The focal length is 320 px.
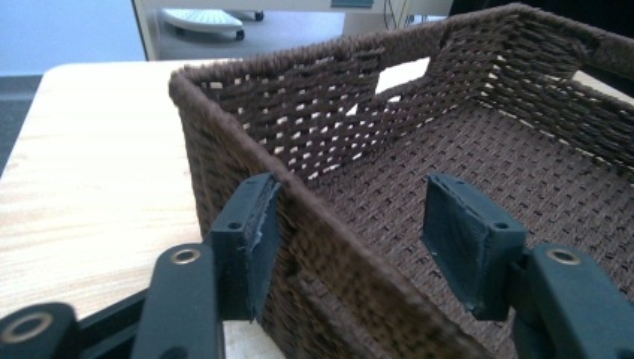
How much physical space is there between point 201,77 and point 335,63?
92 millimetres

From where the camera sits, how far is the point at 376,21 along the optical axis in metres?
1.729

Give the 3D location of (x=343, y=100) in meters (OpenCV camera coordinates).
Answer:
(0.020, -0.057, 0.236)

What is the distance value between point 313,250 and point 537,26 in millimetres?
371

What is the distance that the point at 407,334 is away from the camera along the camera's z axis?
7.9 centimetres

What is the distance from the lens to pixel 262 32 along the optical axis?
192.8 cm

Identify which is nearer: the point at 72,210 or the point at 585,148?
the point at 72,210

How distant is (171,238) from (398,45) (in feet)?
0.716

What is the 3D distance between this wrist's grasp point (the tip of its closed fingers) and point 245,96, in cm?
9.9

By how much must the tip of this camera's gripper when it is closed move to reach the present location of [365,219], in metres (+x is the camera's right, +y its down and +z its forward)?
(0.027, 0.024, 0.130)

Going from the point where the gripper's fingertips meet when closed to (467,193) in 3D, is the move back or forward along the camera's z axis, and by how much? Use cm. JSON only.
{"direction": "back", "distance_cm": 2.5}

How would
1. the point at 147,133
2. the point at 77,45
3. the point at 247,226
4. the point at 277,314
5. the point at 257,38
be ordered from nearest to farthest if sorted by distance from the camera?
1. the point at 247,226
2. the point at 277,314
3. the point at 147,133
4. the point at 77,45
5. the point at 257,38

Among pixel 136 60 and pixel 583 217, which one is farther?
pixel 136 60

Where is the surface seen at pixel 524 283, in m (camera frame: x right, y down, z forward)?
(0.044, 0.022, 0.069)

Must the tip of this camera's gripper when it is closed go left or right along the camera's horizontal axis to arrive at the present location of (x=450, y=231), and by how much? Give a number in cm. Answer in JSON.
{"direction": "right", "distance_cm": 2.6}

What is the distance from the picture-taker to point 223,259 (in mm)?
71

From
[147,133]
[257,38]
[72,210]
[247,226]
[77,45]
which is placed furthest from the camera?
[257,38]

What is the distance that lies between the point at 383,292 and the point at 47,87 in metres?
0.400

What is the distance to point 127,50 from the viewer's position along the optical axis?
1277 millimetres

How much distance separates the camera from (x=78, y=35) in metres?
1.203

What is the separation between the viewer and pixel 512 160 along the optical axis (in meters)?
0.317

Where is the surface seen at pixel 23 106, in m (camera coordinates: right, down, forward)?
(-1.111, -0.273, 1.219)

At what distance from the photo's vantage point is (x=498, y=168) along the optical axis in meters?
0.307

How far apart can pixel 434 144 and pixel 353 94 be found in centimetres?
12.2

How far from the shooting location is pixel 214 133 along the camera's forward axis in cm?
13.2

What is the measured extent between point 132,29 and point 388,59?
1329mm
